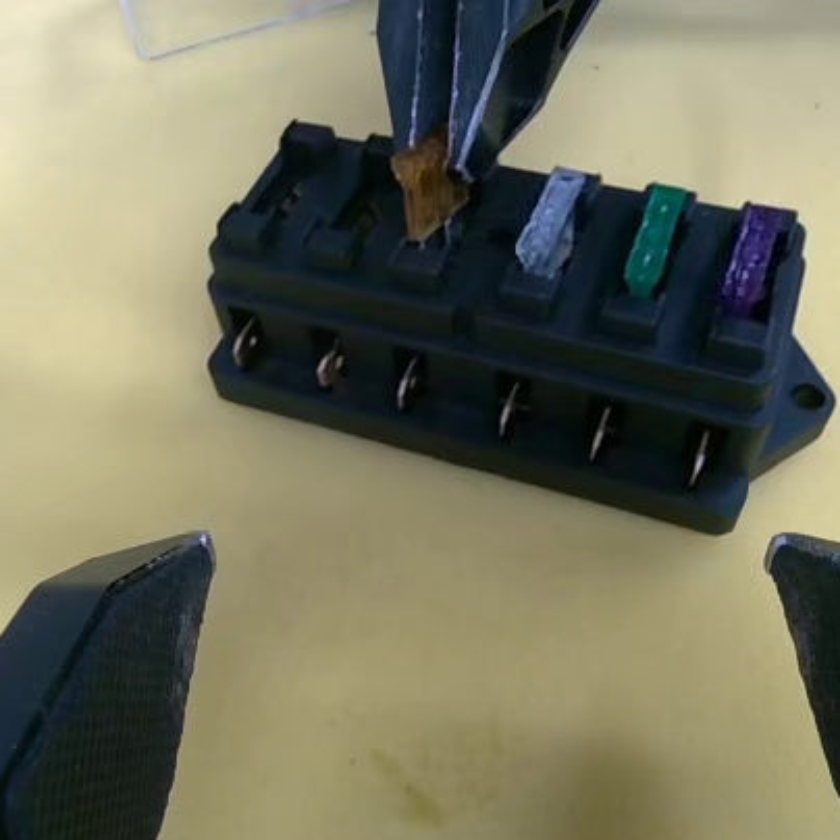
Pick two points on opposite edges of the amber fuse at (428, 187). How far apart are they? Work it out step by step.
Real span: about 1.2 cm
Edge pixels: (413, 146), (443, 226)
Apparent span = sqrt((443 - 413)^2 + (226 - 146)^2) = 85 px
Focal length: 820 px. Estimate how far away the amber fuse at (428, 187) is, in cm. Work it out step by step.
Distance = focal length * real span / apparent span = 820 * 1.2 / 85 = 11.6 cm
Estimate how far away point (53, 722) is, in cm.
6.1
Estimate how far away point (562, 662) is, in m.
0.12
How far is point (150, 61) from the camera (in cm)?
21.5
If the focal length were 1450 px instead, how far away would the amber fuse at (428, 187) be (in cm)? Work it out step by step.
Distance = focal length * real span / apparent span = 1450 * 1.2 / 85 = 20.5 cm
